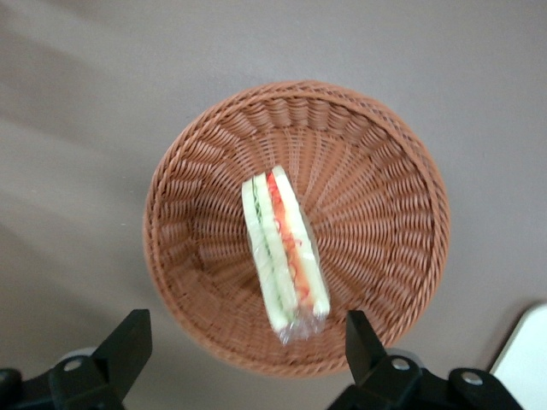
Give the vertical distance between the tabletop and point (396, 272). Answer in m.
0.028 metres
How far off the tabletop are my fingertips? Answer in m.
0.209 metres
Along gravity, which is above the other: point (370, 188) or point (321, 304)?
point (321, 304)
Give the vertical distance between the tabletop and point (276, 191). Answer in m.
0.055 metres
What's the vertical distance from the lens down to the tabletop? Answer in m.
0.361 metres
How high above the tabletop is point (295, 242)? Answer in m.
0.090 metres
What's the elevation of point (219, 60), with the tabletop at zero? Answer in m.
0.000 metres
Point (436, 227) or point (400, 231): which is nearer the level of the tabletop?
point (400, 231)
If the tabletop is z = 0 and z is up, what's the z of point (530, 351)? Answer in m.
0.000 metres
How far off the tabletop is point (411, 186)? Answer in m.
0.039 metres
